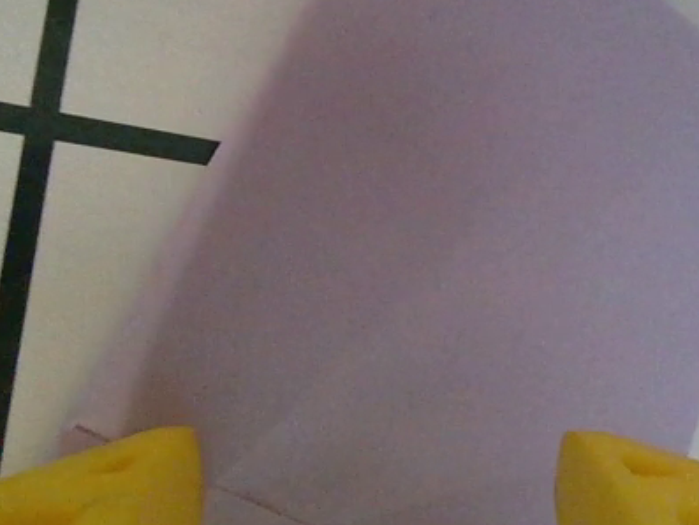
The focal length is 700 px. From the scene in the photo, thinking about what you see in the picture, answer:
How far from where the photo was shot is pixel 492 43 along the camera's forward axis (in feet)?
0.402

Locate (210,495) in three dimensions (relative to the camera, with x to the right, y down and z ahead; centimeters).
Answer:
(-2.0, 3.4, 10.4)

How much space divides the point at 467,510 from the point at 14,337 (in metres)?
0.075

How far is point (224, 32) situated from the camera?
0.106 meters

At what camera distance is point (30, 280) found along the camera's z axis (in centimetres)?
9.6

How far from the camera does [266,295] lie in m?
0.107

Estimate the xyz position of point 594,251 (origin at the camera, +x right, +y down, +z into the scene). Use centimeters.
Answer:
(4.6, -0.2, 12.9)

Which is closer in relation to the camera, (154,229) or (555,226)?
(154,229)

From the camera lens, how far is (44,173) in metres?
0.097

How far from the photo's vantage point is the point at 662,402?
134mm

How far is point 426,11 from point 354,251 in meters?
0.044

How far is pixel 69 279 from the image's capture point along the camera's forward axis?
98 mm

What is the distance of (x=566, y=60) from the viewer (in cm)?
12.8

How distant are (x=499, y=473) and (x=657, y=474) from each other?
0.045 m

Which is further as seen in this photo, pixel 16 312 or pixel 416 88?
pixel 416 88

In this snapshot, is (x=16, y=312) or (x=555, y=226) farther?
(x=555, y=226)
